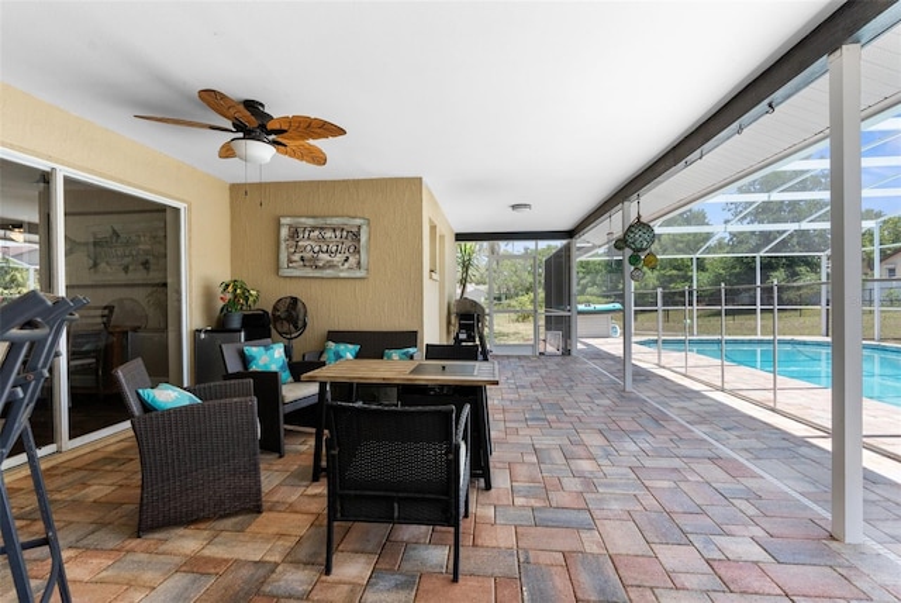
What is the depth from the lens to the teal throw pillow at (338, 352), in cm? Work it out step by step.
Edge pixels: (323, 351), (357, 355)
Actual size parallel to the image plane: about 34.2 cm
Apparent size = sqrt((357 - 323)^2 + (355 - 351)^2) = 34 px
Focal length: about 420 px
Distance = focal length * actual size / apparent size = 420 * 34.2 / 34 = 422.5 cm
